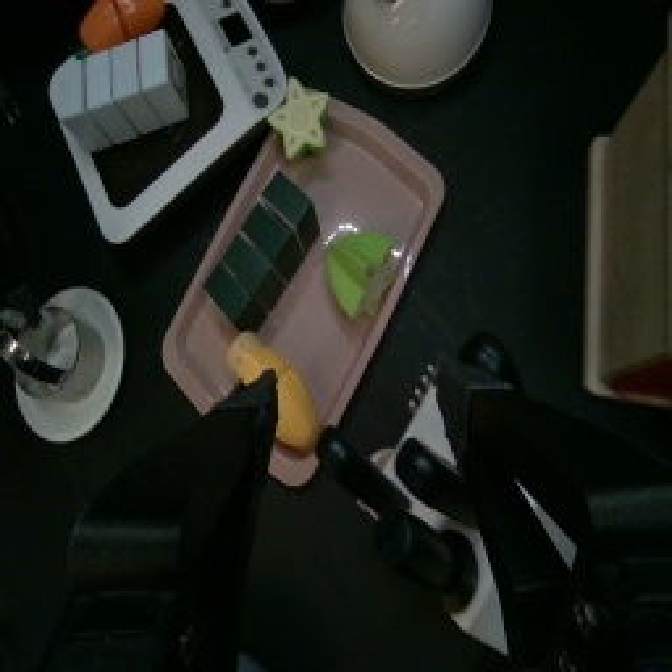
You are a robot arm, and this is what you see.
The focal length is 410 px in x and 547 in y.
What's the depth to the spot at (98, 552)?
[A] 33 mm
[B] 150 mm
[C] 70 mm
C

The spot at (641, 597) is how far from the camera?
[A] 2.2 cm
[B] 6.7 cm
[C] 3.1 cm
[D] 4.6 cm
B

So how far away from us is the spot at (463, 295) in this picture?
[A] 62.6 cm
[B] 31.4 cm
B

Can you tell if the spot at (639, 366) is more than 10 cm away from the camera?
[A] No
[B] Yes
B

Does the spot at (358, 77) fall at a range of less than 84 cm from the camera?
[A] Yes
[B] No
A

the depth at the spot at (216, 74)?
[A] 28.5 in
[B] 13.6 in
B

